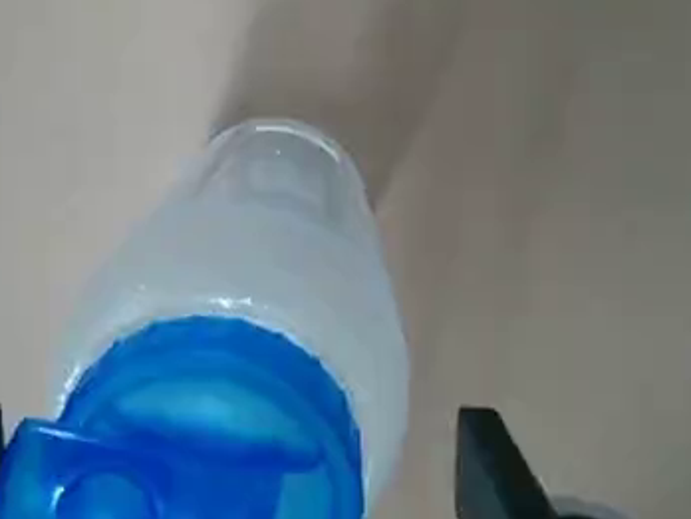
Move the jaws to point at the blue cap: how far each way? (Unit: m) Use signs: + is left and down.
(0.006, 0.002)
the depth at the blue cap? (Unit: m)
0.133
